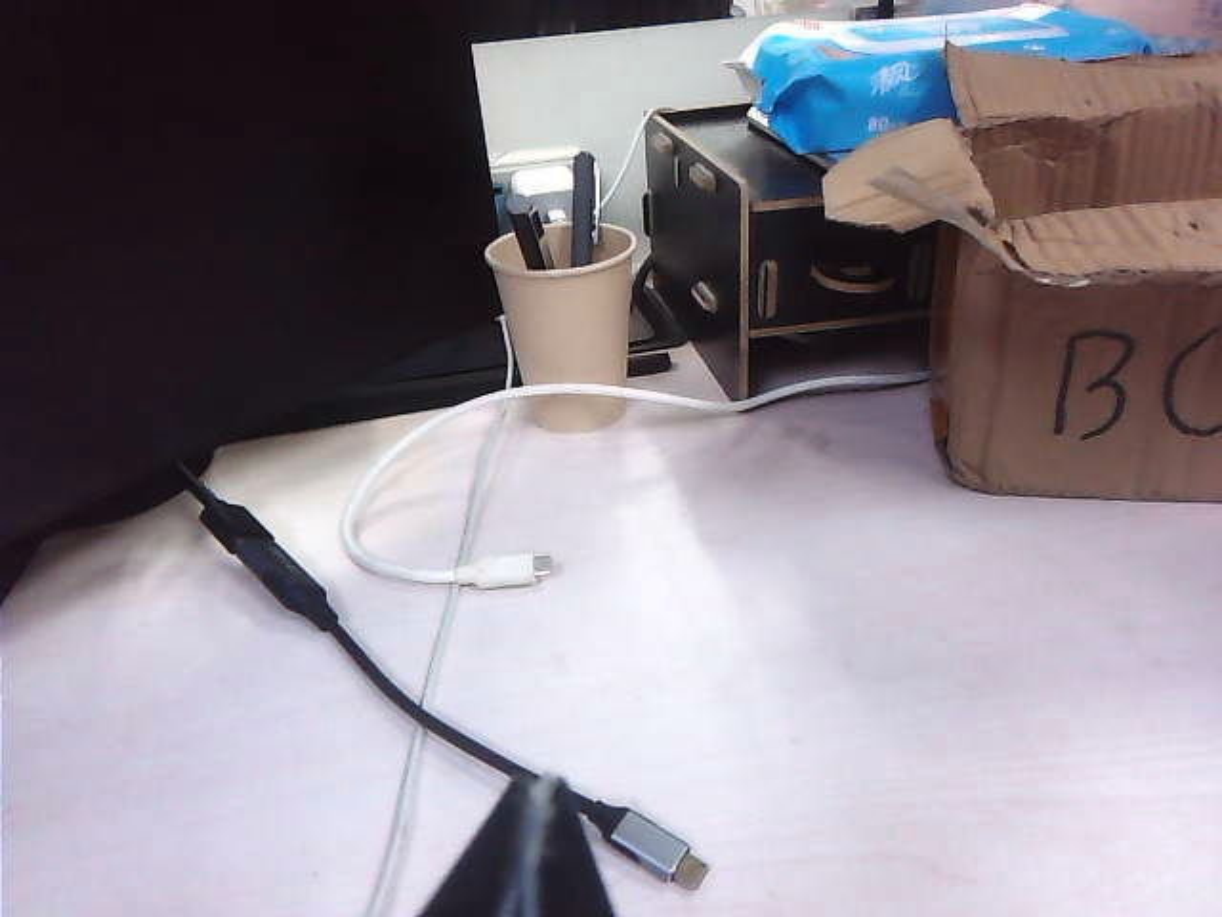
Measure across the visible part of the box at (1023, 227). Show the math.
True span ≈ 20.5 cm
Edges: (1023, 58), (1023, 493)
Span in pixels = 493 - 58 = 435 px
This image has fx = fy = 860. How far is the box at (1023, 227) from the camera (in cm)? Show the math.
Distance from the camera = focal length × true span / span in pixels = 860 × 20.5 / 435 = 40.5 cm
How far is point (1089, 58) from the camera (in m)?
0.425
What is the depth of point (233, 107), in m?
0.353
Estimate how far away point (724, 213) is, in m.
0.429
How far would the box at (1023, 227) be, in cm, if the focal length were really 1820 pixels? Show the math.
Distance from the camera = focal length × true span / span in pixels = 1820 × 20.5 / 435 = 85.8 cm
